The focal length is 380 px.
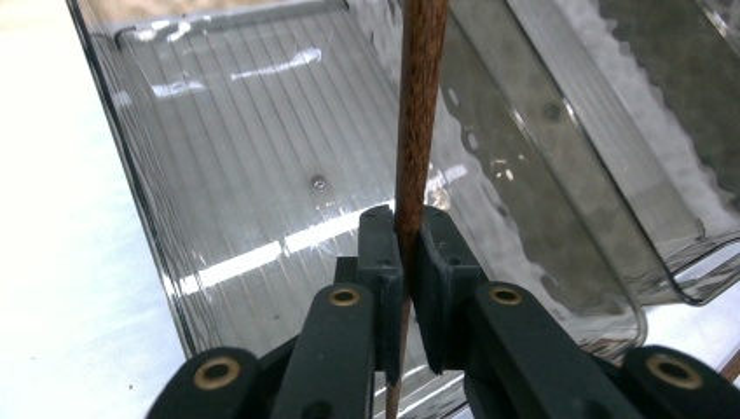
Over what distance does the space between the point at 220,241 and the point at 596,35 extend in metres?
0.323

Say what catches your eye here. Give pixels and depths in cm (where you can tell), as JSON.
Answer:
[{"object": "ribbed bin floor", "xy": [245, 175], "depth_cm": 20.5}, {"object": "chopstick", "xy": [419, 105]}]

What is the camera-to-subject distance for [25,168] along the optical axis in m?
0.181

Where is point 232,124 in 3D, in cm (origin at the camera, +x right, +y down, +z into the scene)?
(-7.7, -4.8, 21.3)

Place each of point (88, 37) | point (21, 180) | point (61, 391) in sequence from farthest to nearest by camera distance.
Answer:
point (21, 180) > point (61, 391) > point (88, 37)

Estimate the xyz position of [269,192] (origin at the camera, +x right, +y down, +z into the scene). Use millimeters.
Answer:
(-54, -9, 205)

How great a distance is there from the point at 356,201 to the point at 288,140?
0.053 metres

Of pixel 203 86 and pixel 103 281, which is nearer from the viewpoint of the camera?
pixel 103 281

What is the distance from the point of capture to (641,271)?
16.6cm

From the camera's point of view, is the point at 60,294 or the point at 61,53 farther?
the point at 61,53

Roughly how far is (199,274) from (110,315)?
0.040 meters

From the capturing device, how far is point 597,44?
11.98 inches

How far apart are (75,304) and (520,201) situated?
209mm

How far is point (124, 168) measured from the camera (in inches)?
4.73

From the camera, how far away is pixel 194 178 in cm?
19.8

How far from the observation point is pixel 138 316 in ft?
0.562

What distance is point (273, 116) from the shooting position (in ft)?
0.726

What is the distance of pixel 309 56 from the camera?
0.242 m
